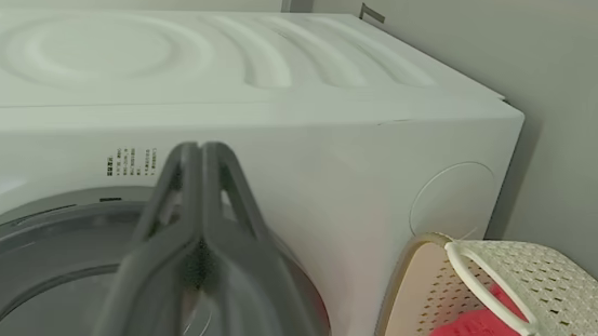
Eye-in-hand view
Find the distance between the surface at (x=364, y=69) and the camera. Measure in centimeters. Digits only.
55
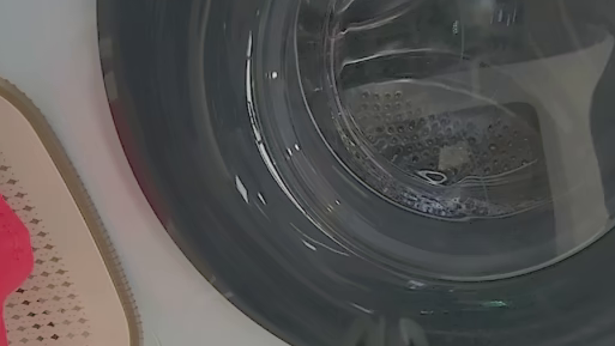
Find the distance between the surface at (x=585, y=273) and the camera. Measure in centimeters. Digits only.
39
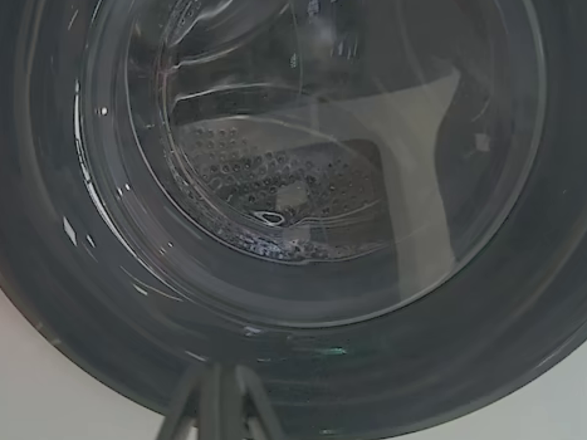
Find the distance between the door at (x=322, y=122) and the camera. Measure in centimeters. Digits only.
41
